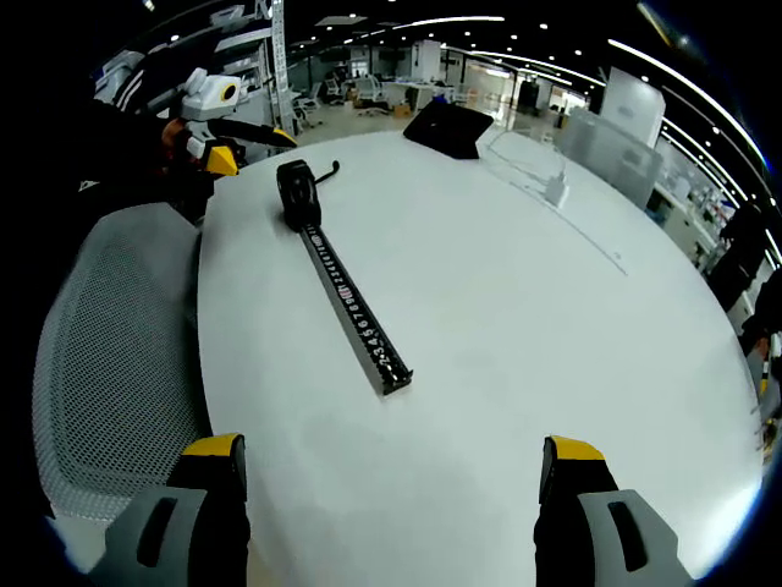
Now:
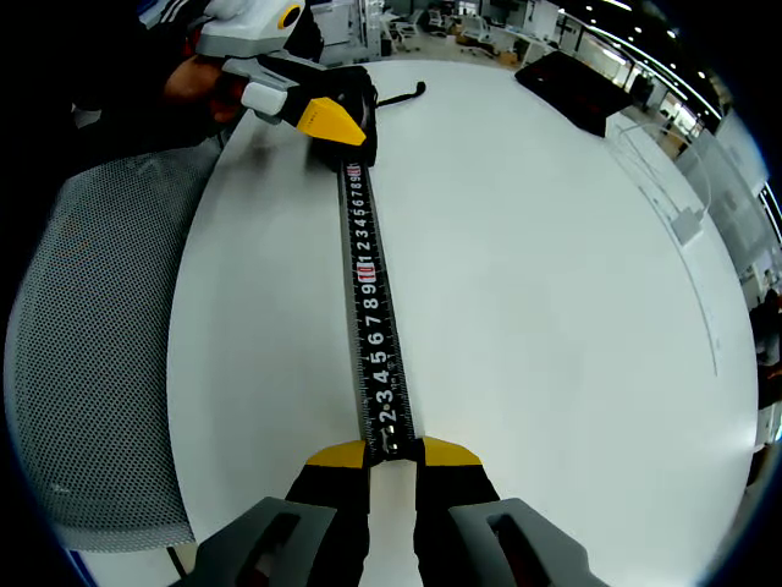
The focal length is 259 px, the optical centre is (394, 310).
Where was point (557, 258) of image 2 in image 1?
[447, 241]
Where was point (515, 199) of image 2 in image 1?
[413, 219]
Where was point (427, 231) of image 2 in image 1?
[364, 249]
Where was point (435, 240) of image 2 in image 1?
[370, 251]
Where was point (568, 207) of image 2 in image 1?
[450, 212]
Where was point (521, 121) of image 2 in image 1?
[411, 170]
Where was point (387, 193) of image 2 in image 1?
[336, 235]
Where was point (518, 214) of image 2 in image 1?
[417, 226]
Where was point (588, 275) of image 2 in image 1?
[472, 244]
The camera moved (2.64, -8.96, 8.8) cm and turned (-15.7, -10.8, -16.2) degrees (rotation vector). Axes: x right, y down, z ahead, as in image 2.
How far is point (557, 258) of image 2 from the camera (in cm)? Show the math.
In image 1: (447, 241)
Lens distortion: too large to triangulate
Estimated depth ≈ 16.0 cm
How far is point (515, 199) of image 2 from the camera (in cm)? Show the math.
In image 1: (413, 219)
Lens distortion: too large to triangulate
Estimated depth ≈ 17.7 cm
